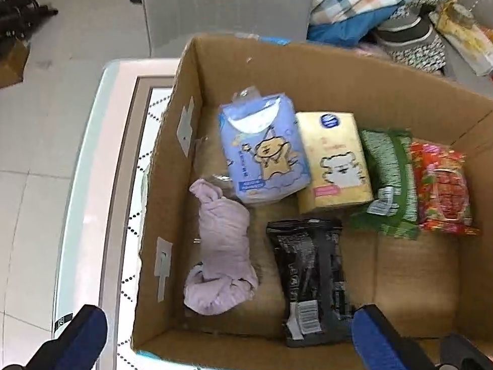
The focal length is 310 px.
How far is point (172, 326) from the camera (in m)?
0.274
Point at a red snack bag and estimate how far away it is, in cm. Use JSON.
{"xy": [445, 209], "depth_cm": 26.4}
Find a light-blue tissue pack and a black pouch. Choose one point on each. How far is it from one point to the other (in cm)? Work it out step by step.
Light-blue tissue pack: pixel (263, 146), depth: about 28.1 cm
Black pouch: pixel (305, 246), depth: about 27.1 cm
Offset in the image plane: about 9.9 cm
Depth offset = 28.1 - 27.1 = 1.0 cm
Distance = sqrt(offset in the image plane^2 + depth offset^2) = sqrt(9.9^2 + 1.0^2) = 10.0 cm
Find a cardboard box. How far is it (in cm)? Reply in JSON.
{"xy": [5, 73], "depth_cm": 111.7}
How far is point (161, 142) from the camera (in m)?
0.213
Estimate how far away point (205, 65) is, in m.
0.261
